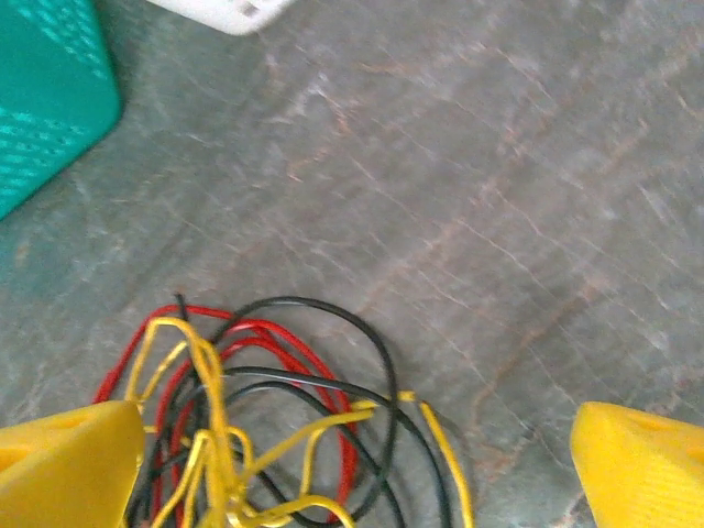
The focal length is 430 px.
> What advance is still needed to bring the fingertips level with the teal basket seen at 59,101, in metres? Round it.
0.14
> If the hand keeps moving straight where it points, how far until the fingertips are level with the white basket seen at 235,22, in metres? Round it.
0.15
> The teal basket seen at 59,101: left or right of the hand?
left
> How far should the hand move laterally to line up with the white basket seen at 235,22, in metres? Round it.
left 0.05
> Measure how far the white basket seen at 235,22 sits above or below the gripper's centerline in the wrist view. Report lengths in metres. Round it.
up 0.08
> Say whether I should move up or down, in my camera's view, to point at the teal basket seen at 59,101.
up
